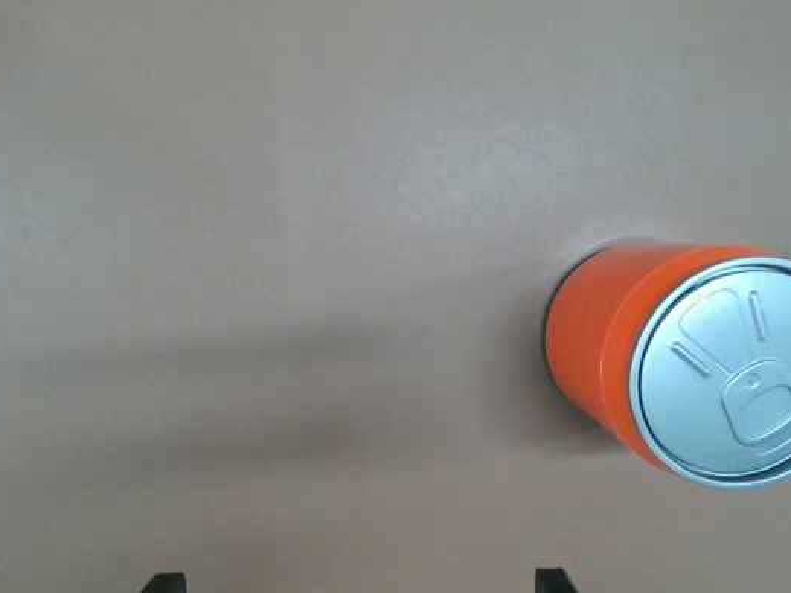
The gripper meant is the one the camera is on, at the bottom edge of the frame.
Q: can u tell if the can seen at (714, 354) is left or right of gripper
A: Right
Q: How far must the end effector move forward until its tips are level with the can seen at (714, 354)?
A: ~24.1 cm
